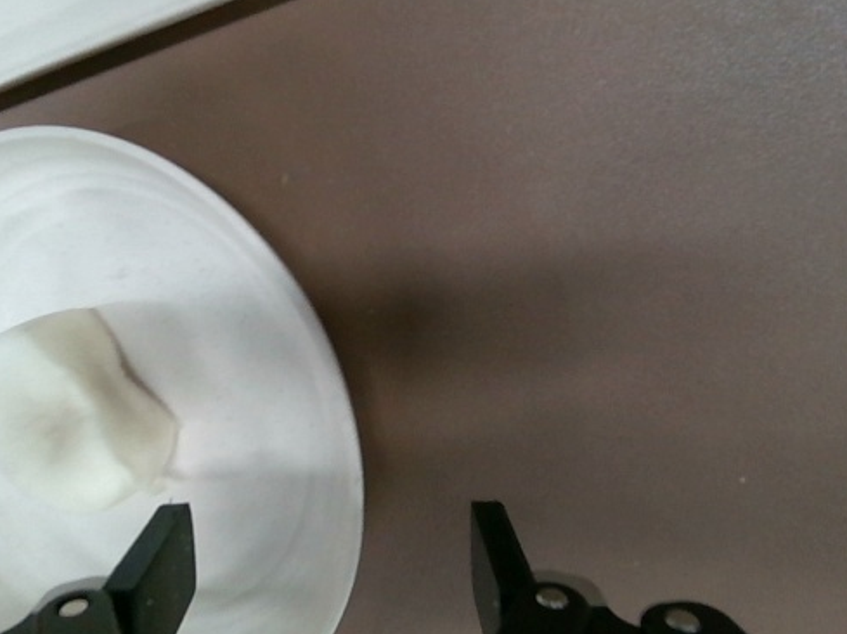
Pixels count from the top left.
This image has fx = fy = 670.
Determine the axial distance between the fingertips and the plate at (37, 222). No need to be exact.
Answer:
70 mm
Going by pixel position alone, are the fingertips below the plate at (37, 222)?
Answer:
Yes
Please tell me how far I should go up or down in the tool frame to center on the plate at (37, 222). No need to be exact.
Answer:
74 mm up
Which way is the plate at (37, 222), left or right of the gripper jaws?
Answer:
Left
